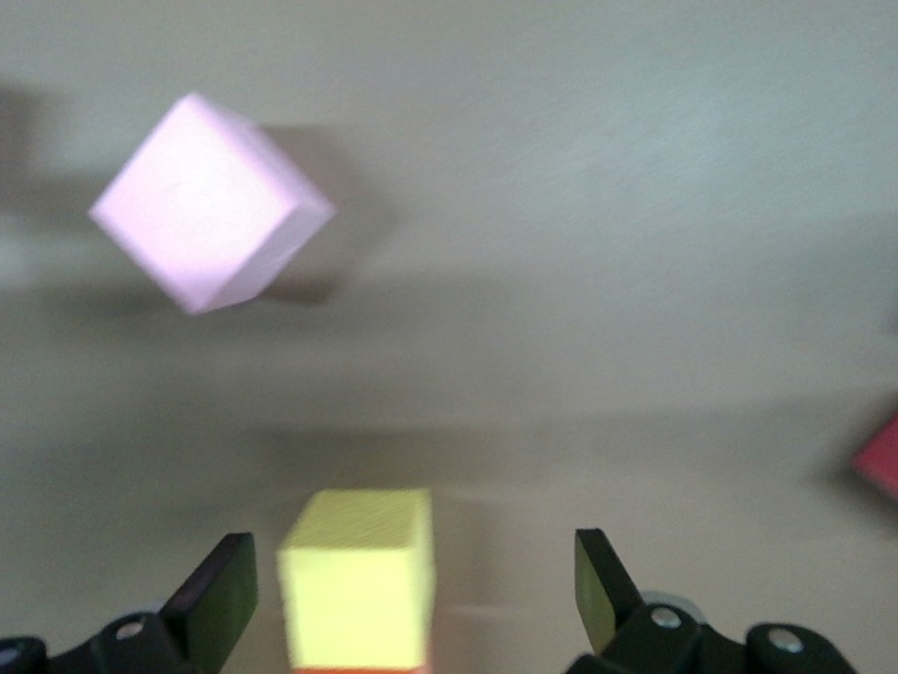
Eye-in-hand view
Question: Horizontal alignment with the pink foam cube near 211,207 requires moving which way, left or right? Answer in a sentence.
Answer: From the hand's current position, the pink foam cube near 211,207 is to the left.

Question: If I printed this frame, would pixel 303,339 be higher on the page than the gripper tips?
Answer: Yes.

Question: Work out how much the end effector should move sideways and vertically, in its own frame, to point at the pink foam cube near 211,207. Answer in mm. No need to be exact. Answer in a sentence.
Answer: The gripper should go 85 millimeters to the left and 106 millimeters up.

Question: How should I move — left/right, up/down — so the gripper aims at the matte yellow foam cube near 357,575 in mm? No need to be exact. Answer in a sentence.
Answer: The end effector points straight at the matte yellow foam cube near 357,575 after shifting 31 millimeters to the left and 55 millimeters down.

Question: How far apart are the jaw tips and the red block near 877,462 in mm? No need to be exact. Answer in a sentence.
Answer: The red block near 877,462 sits 242 millimeters from the gripper's fingertips.

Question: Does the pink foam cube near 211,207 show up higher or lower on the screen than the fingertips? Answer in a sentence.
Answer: In the frame, the pink foam cube near 211,207 appears higher than the fingertips.

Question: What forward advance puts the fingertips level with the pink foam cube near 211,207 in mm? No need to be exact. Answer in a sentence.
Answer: Along the tool axis, the pink foam cube near 211,207 sits beyond the tool tip by 66 millimeters.

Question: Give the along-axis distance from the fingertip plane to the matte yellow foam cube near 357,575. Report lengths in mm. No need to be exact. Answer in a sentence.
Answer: For the fingertips to be even with the matte yellow foam cube near 357,575, the arm must advance 74 millimeters.

